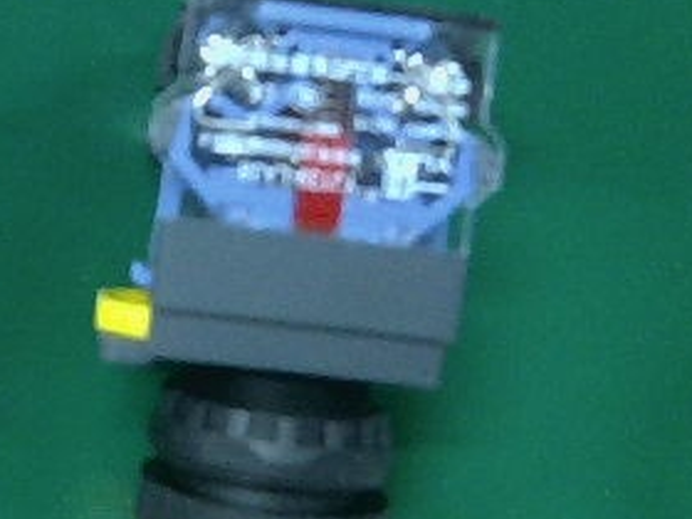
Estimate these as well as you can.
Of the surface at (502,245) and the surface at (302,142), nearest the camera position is the surface at (302,142).
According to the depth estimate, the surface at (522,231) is 15.1 centimetres from the camera.
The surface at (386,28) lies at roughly 12.5 centimetres from the camera.
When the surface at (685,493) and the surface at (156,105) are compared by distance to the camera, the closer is the surface at (156,105).
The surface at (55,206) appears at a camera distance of 14.1 centimetres.
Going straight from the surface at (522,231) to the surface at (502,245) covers 0.3 centimetres.
